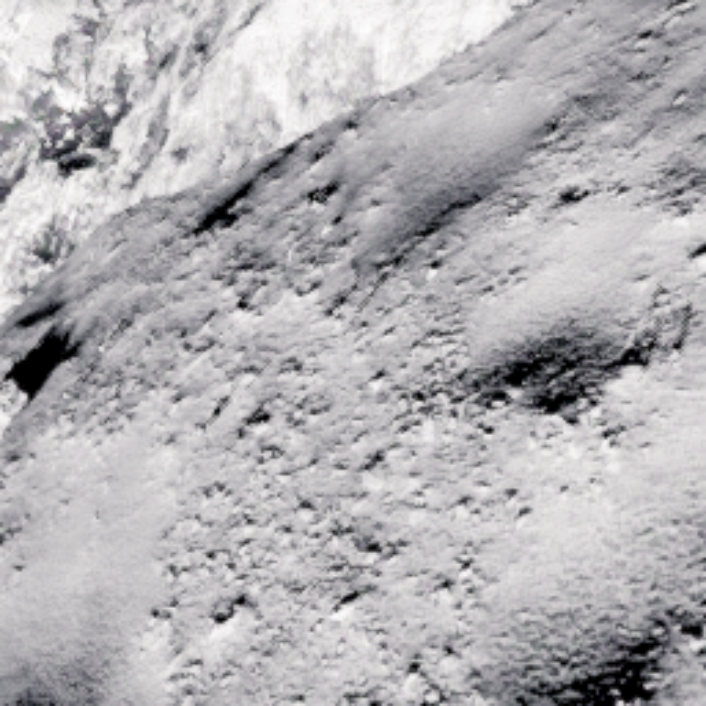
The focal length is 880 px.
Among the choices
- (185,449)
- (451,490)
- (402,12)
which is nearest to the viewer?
(451,490)

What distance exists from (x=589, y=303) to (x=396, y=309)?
0.93m

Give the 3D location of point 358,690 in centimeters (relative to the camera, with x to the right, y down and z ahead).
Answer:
(3, 101, 261)

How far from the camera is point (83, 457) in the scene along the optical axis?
4.74 m

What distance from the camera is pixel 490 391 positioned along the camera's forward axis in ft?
9.61

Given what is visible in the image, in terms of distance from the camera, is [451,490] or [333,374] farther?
[333,374]

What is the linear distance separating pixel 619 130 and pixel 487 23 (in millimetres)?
1562

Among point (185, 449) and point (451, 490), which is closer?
point (451, 490)

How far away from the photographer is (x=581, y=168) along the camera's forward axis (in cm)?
325

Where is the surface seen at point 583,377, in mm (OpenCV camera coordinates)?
(732, 78, 2681)

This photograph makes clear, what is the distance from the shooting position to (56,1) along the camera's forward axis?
8.49 meters

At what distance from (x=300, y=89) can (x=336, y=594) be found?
3.53 metres

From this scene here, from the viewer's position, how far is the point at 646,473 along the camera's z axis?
2335 mm

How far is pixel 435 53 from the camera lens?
4687 mm

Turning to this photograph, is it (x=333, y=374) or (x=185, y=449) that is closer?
(x=333, y=374)

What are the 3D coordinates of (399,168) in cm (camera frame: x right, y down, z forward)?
(24, -87, 418)

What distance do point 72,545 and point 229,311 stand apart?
1306mm

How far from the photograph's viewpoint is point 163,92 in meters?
7.30

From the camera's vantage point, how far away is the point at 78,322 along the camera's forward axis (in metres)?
6.20

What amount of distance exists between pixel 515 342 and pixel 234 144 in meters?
3.61

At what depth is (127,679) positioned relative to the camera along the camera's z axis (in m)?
3.40

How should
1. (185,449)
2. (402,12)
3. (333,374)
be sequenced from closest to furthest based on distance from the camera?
(333,374) < (185,449) < (402,12)

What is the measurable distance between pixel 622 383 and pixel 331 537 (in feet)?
3.79
